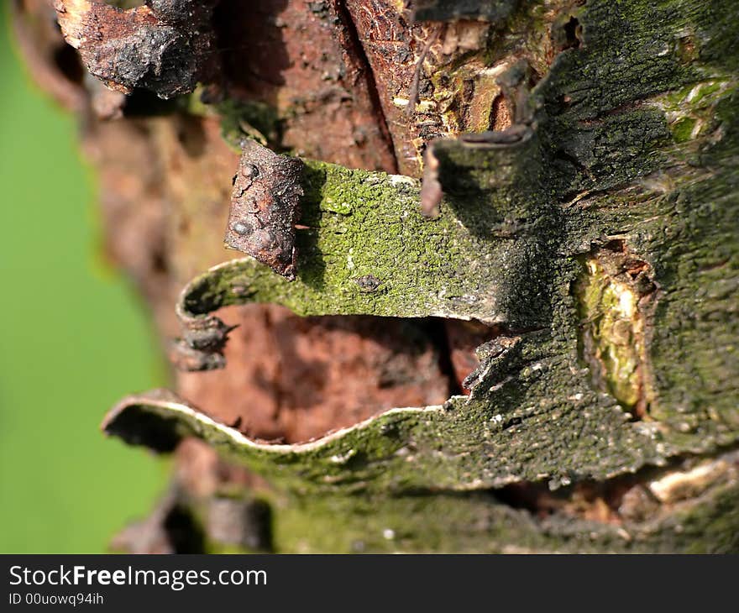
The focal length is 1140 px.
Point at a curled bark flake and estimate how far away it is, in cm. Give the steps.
Position in the image: (265, 207)
Endpoints: (260, 145), (275, 271)
Size in the image = sqrt((275 - 260)**2 + (271 - 145)**2) = 127 px
Real size ~ 1.5 cm
Distance from the camera = focal length * real size / size in the image = 1140 * 1.5 / 127 = 13.5 cm
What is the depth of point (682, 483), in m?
0.151
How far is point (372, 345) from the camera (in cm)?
15.7
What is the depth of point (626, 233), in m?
0.136
